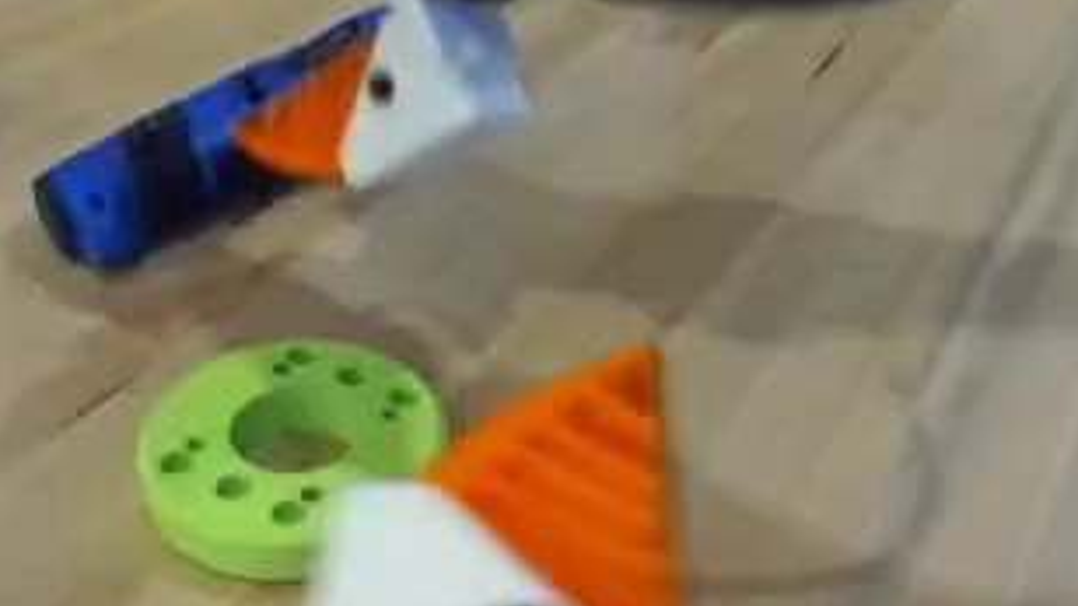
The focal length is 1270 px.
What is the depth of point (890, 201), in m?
0.556
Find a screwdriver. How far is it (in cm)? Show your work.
Location: (194, 162)
Edge pixels: (197, 88), (255, 208)
Span in the image = √((255 - 197)² + (208 - 88)²) = 133 px
Physical span ≈ 4.9 cm
Depth = focal length × physical span / span in the image = 1270 × 4.9 / 133 = 46.8 cm
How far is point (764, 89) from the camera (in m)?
0.629
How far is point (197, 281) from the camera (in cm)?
45.8
